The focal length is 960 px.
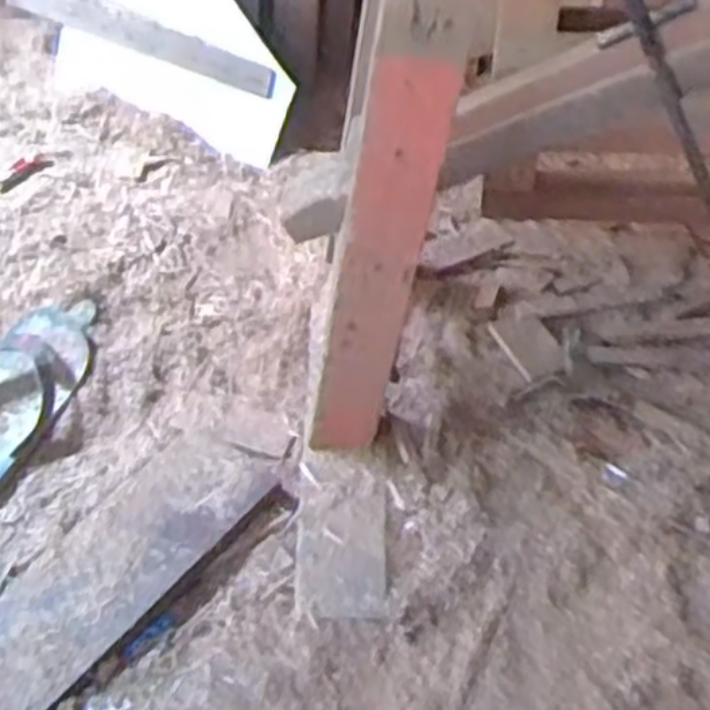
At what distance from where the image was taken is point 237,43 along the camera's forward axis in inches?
49.17

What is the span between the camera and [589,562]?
3.008 feet

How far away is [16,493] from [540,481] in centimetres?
52.6

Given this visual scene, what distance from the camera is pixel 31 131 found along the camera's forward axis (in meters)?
1.30

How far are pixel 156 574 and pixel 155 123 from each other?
2.228 ft

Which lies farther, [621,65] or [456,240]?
[456,240]

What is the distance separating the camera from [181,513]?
913mm

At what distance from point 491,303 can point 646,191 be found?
0.21 meters

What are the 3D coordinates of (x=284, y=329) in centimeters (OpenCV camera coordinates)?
(-8.1, -2.9, 109.7)

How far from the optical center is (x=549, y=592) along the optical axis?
34.89 inches

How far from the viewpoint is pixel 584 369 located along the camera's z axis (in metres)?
1.03

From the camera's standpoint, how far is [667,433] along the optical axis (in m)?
0.99

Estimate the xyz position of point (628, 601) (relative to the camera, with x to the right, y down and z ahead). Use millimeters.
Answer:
(252, 228, 890)

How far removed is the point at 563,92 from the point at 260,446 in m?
0.45

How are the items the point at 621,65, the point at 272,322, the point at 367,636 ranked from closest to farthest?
the point at 621,65
the point at 367,636
the point at 272,322

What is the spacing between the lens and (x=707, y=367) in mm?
1044

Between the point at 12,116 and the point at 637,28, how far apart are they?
89.9 cm

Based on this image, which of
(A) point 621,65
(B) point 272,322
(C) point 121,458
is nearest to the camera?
(A) point 621,65

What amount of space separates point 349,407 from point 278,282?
0.923 ft

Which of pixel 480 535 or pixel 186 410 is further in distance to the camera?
pixel 186 410

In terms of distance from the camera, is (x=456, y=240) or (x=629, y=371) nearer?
(x=629, y=371)

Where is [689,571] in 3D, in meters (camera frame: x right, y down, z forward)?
(0.310, 0.201, 0.896)

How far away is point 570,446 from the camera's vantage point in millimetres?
974
